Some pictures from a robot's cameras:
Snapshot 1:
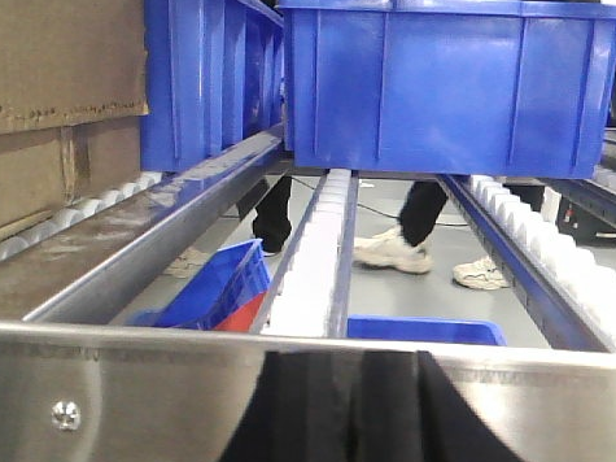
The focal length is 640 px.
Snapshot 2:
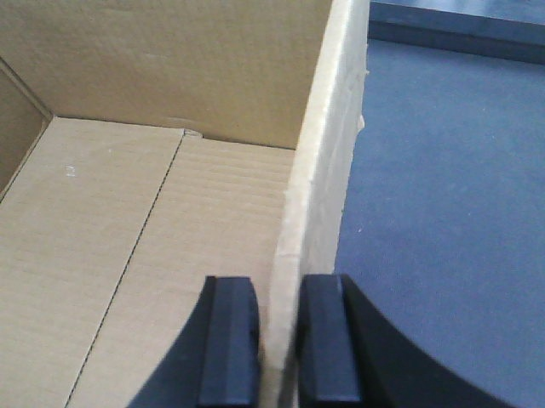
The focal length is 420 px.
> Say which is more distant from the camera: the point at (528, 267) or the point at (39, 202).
the point at (528, 267)
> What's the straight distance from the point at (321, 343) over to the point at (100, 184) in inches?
12.3 in
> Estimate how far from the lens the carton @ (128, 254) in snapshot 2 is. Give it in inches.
12.5 in
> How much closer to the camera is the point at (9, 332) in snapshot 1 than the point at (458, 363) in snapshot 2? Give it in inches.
10.4 in
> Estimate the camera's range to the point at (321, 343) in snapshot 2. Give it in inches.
3.2 in
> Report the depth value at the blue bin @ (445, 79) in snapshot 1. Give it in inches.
25.4 in
